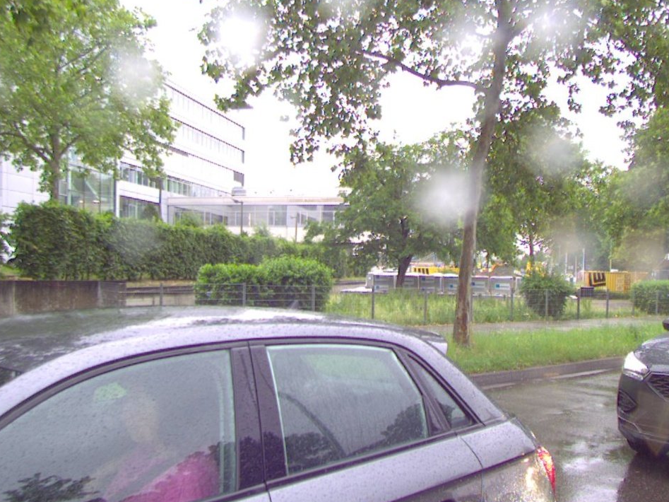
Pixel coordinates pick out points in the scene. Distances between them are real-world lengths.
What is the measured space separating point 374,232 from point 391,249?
201 centimetres

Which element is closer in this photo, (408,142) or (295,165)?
(295,165)

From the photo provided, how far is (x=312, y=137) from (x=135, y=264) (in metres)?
9.55

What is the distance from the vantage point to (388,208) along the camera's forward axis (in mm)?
33205

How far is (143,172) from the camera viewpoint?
115 feet

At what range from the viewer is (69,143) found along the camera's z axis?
31782 millimetres

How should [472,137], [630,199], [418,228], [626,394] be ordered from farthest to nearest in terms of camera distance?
[418,228], [630,199], [472,137], [626,394]

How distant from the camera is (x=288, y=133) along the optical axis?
14162 mm

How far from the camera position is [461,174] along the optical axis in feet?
57.6

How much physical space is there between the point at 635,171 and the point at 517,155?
42.4ft

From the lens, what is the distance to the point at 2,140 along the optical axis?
31.8 meters

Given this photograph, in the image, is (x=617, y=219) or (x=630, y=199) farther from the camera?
(x=617, y=219)

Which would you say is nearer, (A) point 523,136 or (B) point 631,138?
(A) point 523,136

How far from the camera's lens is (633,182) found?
27.9 metres

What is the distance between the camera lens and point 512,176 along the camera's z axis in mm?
15839

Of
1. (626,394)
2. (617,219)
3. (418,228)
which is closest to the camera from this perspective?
(626,394)

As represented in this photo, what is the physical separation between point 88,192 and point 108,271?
45.5 m

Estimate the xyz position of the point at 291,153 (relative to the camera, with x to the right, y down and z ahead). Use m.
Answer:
(-0.89, -1.91, 14.49)

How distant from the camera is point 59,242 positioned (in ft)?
58.5

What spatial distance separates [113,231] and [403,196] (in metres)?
19.2

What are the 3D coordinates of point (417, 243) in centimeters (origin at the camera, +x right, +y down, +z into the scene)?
(391, -34, 3311)

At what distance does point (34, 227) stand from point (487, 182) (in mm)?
11322

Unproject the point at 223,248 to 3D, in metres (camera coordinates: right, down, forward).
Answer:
(-4.42, -0.09, 27.92)
